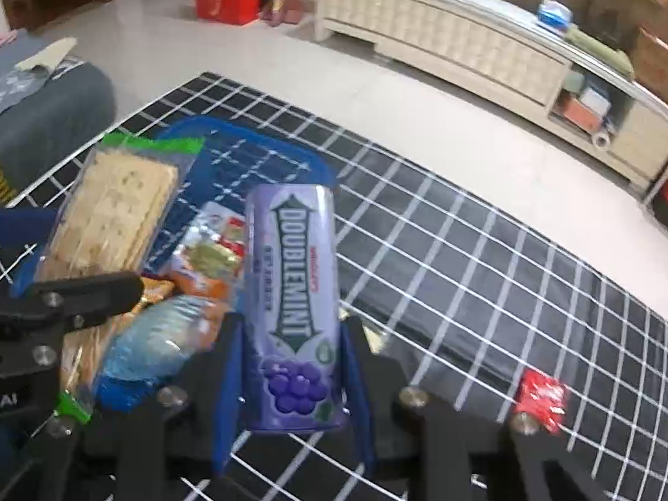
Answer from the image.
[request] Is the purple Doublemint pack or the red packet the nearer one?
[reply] purple Doublemint pack
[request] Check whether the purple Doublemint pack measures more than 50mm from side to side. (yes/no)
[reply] no
